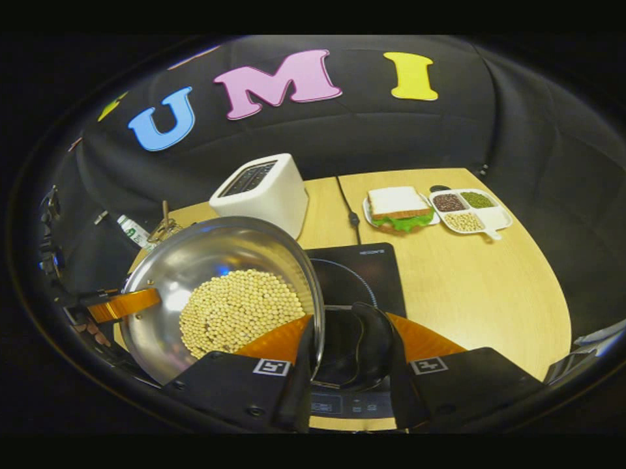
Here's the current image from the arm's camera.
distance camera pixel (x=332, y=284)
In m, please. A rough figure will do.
Seen from the camera, pixel (x=332, y=284) lies at a depth of 0.24 m.
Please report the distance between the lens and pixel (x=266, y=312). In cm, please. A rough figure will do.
From the viewpoint of this photo, pixel (x=266, y=312) is 18 cm away.
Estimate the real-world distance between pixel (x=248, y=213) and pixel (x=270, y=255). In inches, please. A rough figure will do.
The 3D distance between pixel (x=248, y=213) and pixel (x=270, y=255) comes to 5 in.
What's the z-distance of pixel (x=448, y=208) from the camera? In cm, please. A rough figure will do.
Pixel (x=448, y=208) is at a depth of 34 cm.
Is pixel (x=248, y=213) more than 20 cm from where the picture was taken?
Yep.
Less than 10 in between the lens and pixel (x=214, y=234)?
Yep.
